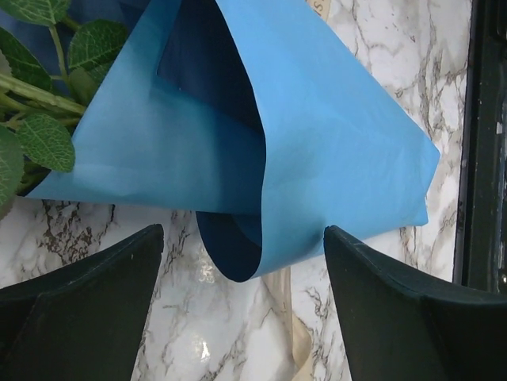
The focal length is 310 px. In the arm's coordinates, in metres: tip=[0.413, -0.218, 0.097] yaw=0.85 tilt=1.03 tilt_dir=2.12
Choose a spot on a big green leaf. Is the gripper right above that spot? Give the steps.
Big green leaf: pixel (41, 12)
Going straight down, the gripper lands at: (242, 233)
Offset right in the picture ≈ -0.087 m
Offset up in the picture ≈ 0.090 m
Picture right, in the arm's axes = (cos(yaw), sin(yaw)) = (cos(0.85), sin(0.85)) = (0.660, 0.751)
Picture up, in the arm's axes = (-sin(yaw), cos(yaw)) = (-0.751, 0.660)
Move = offset right × picture right + offset up × picture up = -0.087 × (0.660, 0.751) + 0.090 × (-0.751, 0.660) = (-0.125, -0.006) m
New position = tip + move = (0.413, -0.218) + (-0.125, -0.006) = (0.288, -0.224) m
Distance to move = √((-0.125)² + (-0.006)²) = 0.125 m
Lined up (within 0.02 m)? 0.125 ≥ 0.02, so no
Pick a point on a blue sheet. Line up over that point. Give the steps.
Blue sheet: pixel (315, 148)
Going straight down, the gripper lands at: (242, 233)
Offset right in the picture ≈ 0.021 m
Offset up in the picture ≈ 0.037 m
Picture right, in the arm's axes = (cos(yaw), sin(yaw)) = (cos(0.85), sin(0.85)) = (0.660, 0.751)
Picture up, in the arm's axes = (-sin(yaw), cos(yaw)) = (-0.751, 0.660)
Move = offset right × picture right + offset up × picture up = 0.021 × (0.660, 0.751) + 0.037 × (-0.751, 0.660) = (-0.014, 0.040) m
New position = tip + move = (0.413, -0.218) + (-0.014, 0.040) = (0.399, -0.178) m
Distance to move = √((-0.014)² + 0.040²) = 0.042 m
Already lined up (within 0.02 m)? 0.042 ≥ 0.02, so no
